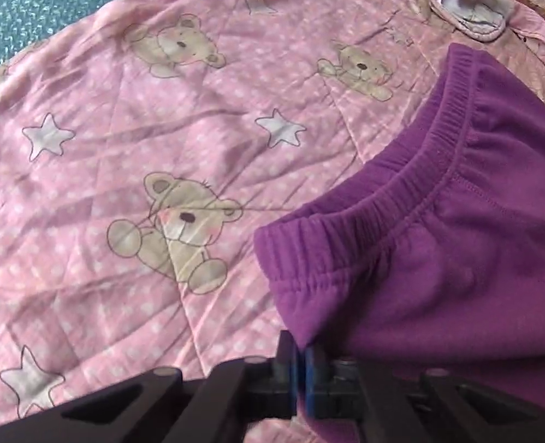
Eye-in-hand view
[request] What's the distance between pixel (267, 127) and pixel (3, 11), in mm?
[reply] 231
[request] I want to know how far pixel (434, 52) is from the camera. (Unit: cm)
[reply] 33.9
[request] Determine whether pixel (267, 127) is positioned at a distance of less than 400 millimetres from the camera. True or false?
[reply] True.
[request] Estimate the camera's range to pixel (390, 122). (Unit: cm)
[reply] 26.8
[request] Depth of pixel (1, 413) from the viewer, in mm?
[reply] 127
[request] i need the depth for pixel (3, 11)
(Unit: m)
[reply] 0.230
